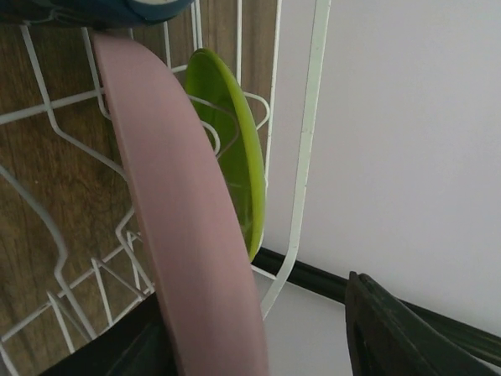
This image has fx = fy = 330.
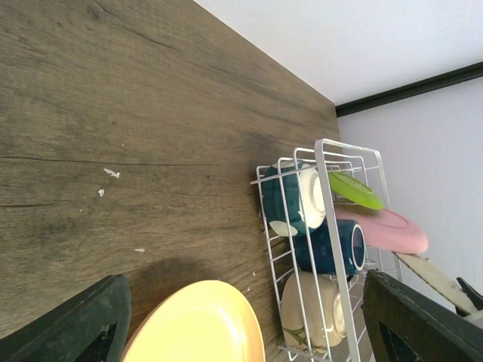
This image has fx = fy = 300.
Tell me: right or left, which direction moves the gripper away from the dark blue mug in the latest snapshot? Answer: Left
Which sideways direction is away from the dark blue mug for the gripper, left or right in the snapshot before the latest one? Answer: Right
